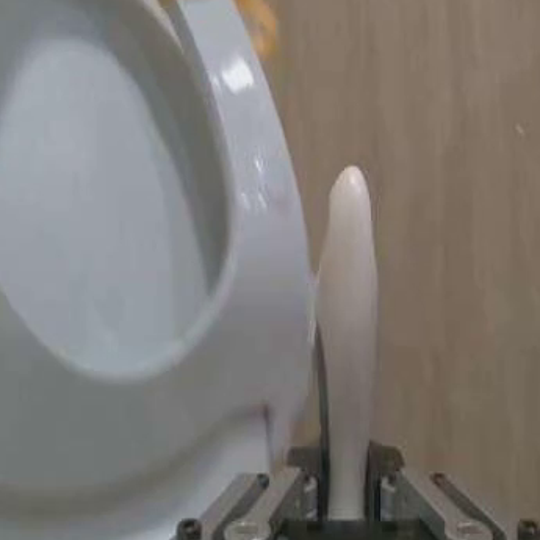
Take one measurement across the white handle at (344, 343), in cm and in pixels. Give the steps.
Real size: about 2.0 cm
Edge pixels: (321, 343), (376, 343)
Size in pixels = 376 - 321 = 55 px
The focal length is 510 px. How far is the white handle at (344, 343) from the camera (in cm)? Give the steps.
Depth = focal length * real size / size in pixels = 510 * 2.0 / 55 = 18.5 cm
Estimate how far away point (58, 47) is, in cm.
44.8
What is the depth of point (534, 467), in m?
0.649
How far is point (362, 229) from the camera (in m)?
0.182
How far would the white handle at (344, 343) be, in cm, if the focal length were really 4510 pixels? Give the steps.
Depth = focal length * real size / size in pixels = 4510 * 2.0 / 55 = 164.0 cm
